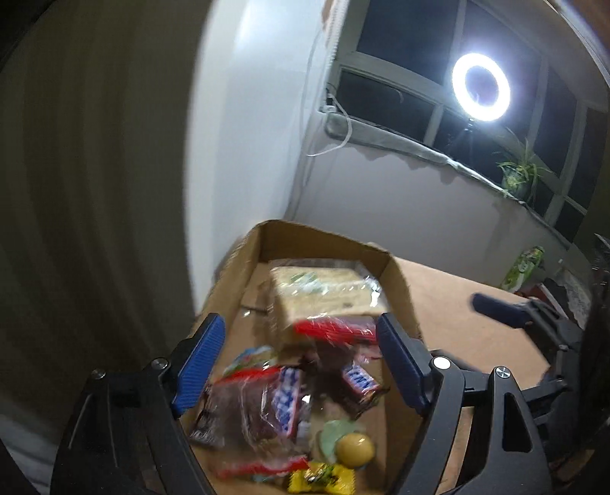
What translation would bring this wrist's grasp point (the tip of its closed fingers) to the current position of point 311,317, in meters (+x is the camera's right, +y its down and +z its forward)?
(0.009, 0.014, 0.044)

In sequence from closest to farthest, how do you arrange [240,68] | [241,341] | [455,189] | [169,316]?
[240,68]
[169,316]
[241,341]
[455,189]

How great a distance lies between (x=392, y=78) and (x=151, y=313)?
1.58 metres

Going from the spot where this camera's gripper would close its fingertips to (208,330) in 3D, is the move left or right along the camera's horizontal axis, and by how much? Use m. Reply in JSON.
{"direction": "left", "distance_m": 0.041}

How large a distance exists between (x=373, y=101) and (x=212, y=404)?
1.57 meters

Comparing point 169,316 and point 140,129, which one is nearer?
point 140,129

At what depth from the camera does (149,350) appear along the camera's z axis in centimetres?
20.7

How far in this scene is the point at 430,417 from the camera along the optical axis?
1.79 inches

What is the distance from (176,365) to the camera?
0.229 ft

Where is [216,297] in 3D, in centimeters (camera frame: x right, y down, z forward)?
(-6.1, 3.2, 16.2)

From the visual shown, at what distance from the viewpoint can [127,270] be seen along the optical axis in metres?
0.13

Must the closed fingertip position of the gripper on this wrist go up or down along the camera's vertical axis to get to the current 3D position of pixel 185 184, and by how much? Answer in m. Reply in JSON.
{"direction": "up", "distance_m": 0.065}

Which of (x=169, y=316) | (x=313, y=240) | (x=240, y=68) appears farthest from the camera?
(x=313, y=240)

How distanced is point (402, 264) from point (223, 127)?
344mm

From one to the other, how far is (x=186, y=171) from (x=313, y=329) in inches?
5.26

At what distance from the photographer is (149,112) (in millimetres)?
71

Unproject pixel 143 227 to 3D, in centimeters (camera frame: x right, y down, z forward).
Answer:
(-8.5, -1.4, 10.6)

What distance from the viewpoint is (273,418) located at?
12.1 cm

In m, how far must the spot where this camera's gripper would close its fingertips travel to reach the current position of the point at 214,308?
0.07

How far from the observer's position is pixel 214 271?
0.570 feet

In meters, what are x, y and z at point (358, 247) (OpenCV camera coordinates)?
(0.069, -0.008, 0.269)

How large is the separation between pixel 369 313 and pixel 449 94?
5.293ft

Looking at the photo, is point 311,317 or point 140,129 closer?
point 140,129

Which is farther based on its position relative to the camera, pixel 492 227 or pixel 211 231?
pixel 492 227

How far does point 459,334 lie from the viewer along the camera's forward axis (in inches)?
10.12

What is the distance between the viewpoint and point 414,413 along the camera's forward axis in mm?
130

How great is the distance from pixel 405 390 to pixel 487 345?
1.016 ft
